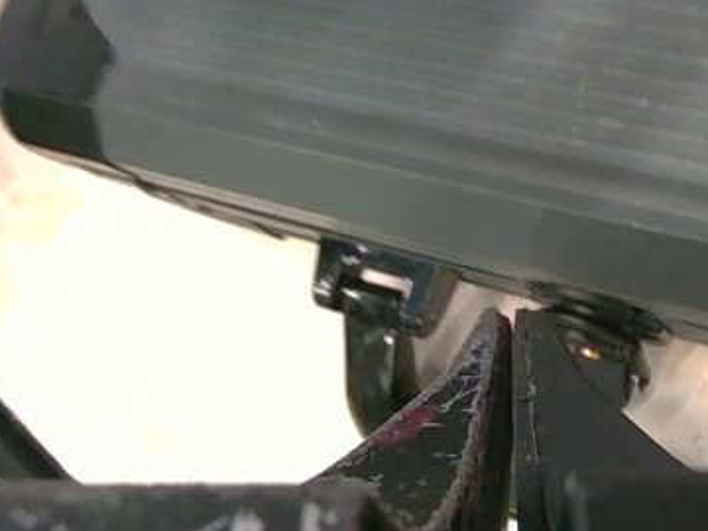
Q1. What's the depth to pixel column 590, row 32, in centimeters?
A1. 16.3 cm.

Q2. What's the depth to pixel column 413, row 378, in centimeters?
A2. 24.6 cm.

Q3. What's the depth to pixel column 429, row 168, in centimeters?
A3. 17.0 cm.

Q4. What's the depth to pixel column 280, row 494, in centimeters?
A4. 3.5 cm.

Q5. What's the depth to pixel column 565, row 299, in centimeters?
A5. 18.3 cm.

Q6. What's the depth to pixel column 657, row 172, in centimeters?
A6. 15.0 cm.

